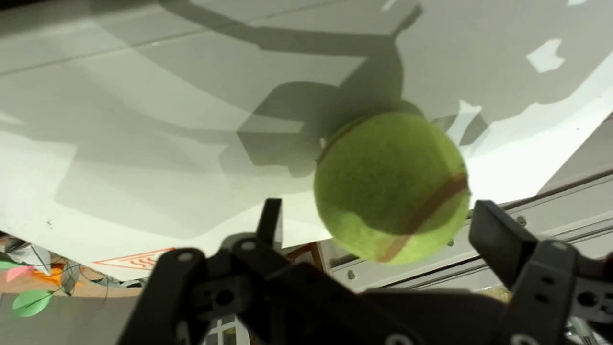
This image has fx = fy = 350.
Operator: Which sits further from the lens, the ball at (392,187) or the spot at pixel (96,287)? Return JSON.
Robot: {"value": "spot at pixel (96,287)"}
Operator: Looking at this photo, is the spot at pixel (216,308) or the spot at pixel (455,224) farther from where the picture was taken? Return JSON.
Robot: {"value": "spot at pixel (455,224)"}
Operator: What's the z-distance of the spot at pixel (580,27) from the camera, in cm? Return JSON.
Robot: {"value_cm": 13.5}
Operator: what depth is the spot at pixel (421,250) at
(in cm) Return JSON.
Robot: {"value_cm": 14.1}
